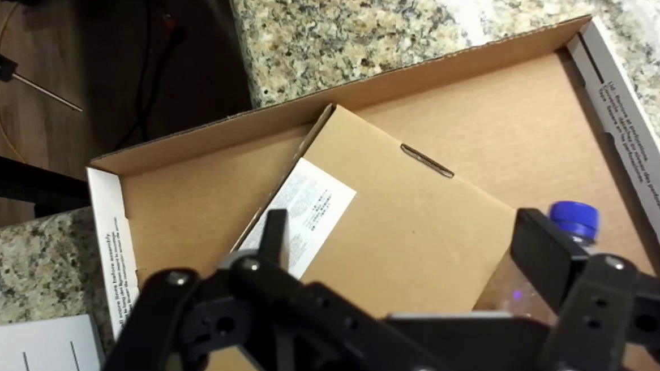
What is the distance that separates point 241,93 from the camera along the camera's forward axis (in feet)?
4.286

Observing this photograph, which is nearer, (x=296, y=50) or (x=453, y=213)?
(x=453, y=213)

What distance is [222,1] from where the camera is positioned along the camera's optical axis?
136.3 cm

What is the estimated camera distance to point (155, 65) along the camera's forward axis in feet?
4.376

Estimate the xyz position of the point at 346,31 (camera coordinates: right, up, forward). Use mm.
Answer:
(15, 138, 372)

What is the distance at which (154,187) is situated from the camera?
0.347 meters

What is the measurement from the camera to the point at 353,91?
327 millimetres

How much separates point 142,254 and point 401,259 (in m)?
0.207

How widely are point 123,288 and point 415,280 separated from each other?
0.214 meters

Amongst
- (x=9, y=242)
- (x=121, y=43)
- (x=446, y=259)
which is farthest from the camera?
(x=121, y=43)

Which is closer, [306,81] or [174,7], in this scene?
[306,81]

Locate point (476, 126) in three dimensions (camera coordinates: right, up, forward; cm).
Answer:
(12.0, 4.9, 34.1)

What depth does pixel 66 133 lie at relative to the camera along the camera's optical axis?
4.286 feet

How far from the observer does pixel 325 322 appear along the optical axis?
0.086 meters

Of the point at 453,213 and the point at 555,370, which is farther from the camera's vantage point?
the point at 453,213

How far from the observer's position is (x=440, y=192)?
0.304m

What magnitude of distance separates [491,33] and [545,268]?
11.20 inches

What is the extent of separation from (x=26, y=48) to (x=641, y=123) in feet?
5.525

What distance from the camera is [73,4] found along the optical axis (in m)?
1.396

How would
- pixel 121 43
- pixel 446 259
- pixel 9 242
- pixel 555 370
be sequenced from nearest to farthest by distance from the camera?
pixel 555 370
pixel 446 259
pixel 9 242
pixel 121 43

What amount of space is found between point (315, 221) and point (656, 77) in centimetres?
30.6

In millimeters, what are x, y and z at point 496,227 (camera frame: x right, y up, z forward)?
(118, -29, 295)

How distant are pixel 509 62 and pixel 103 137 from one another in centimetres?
128.2
